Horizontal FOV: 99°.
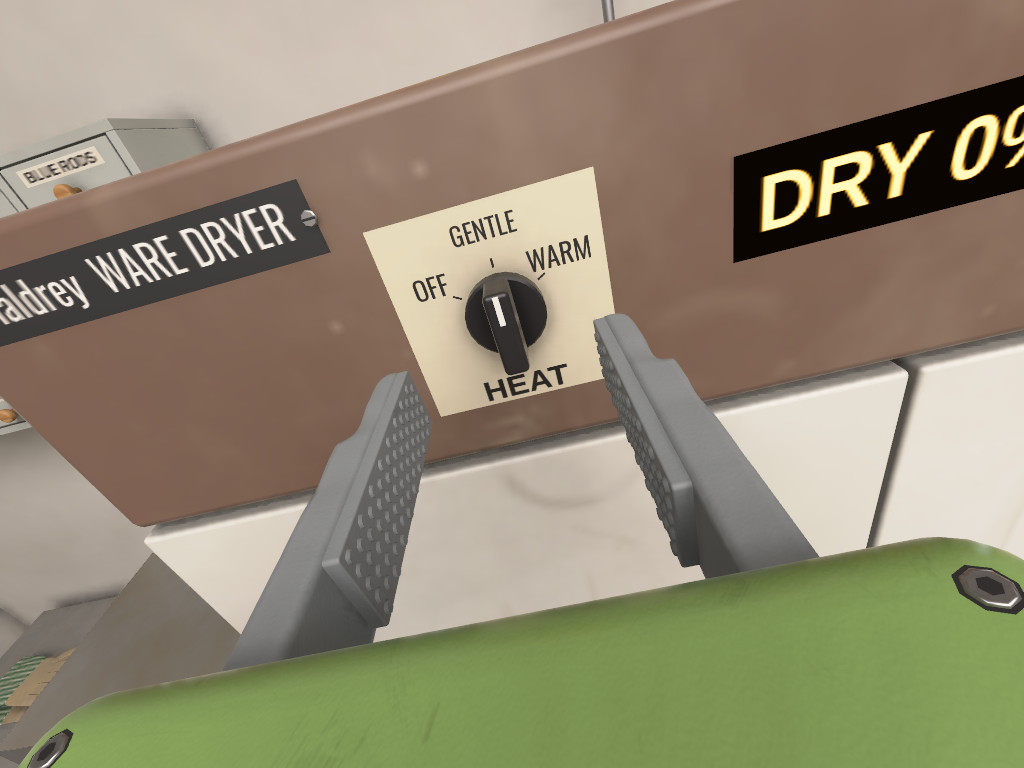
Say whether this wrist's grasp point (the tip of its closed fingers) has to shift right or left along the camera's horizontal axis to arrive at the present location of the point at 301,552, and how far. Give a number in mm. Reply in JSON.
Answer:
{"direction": "left", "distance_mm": 37}

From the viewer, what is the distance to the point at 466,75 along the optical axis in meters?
0.145

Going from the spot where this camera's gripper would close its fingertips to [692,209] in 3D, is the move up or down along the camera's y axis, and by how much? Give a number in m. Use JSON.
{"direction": "up", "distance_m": 0.060}

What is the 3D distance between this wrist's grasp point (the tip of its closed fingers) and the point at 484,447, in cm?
9.0

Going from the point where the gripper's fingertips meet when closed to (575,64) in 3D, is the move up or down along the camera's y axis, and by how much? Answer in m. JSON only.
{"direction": "up", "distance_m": 0.098}

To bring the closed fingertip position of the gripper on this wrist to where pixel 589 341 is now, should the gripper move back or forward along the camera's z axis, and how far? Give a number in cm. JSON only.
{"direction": "forward", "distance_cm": 4.9}

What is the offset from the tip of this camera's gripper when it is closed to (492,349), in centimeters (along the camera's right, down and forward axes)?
(-0.7, -0.8, 4.0)

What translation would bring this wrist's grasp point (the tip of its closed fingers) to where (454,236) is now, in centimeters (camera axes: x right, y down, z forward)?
(-2.1, -5.0, 2.3)

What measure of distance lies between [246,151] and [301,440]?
0.422 ft

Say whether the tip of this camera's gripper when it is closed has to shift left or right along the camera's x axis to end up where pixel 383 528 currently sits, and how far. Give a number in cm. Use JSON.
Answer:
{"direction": "left", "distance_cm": 2.6}

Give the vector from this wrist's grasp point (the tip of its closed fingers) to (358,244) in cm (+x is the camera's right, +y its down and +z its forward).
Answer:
(-5.8, -4.7, 2.4)

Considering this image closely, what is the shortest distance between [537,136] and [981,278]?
198mm

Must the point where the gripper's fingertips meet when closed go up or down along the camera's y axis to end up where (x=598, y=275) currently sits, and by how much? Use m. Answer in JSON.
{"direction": "up", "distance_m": 0.037}

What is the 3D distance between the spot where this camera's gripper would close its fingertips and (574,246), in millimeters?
60

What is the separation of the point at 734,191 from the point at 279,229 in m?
0.173

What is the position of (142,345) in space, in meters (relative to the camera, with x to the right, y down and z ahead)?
(-0.161, -0.017, 0.190)

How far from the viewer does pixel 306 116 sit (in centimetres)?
65.4

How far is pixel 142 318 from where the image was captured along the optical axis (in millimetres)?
183

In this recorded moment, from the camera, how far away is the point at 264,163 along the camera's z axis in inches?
6.11

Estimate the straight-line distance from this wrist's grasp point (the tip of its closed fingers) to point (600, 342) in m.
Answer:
0.035
